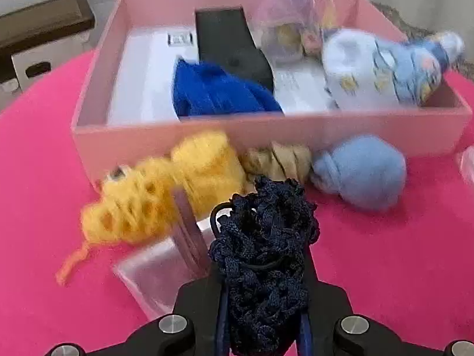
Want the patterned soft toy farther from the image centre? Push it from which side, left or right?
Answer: left
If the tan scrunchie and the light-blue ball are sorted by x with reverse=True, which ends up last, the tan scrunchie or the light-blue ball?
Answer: the tan scrunchie
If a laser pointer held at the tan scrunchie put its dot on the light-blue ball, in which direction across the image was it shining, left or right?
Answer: right
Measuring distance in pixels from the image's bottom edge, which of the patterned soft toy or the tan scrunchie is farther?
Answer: the patterned soft toy
